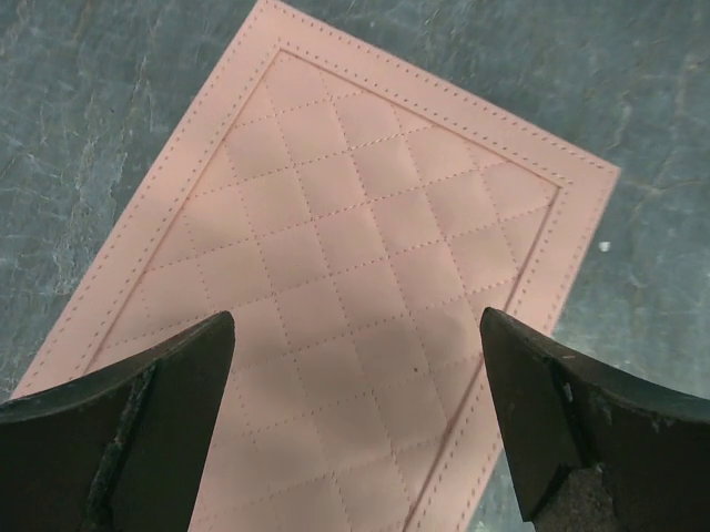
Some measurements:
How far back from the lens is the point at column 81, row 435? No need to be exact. ~0.07 m
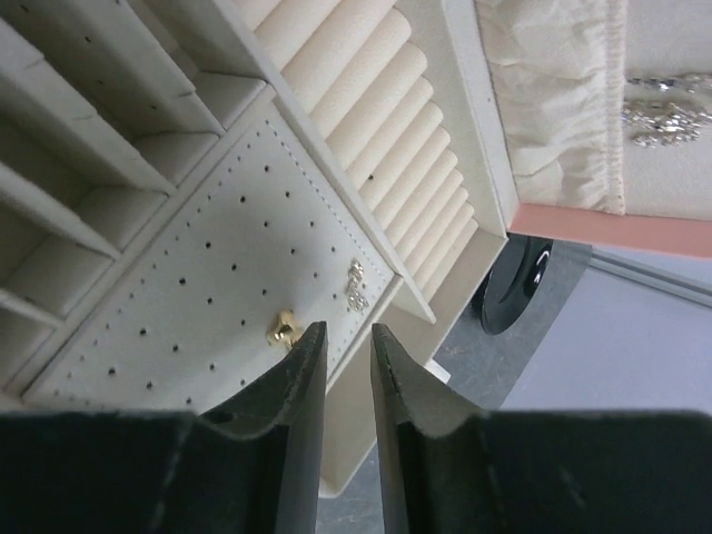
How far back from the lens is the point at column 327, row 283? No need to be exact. ~0.16 m
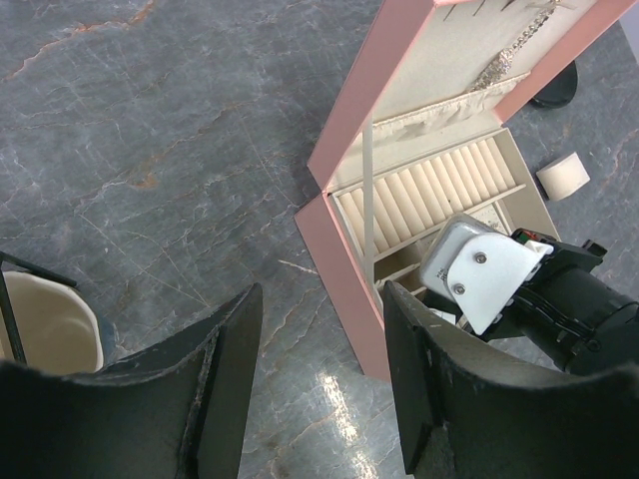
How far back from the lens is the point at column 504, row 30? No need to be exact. ~0.26 m
